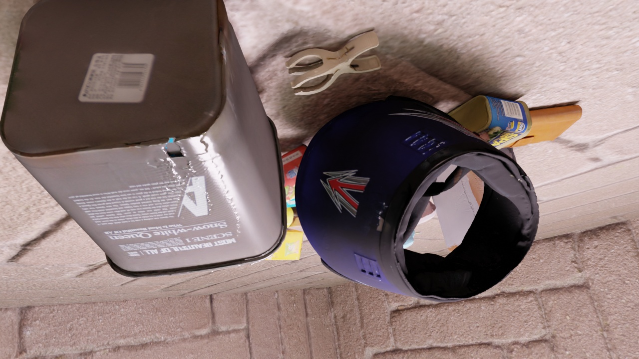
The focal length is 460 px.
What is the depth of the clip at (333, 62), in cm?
48.0
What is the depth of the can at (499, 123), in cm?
67.1
